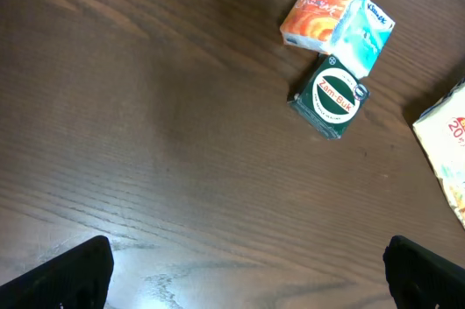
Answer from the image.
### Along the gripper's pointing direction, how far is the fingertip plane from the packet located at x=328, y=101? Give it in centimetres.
20.7 centimetres along the approach axis.

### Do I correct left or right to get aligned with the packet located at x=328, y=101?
right

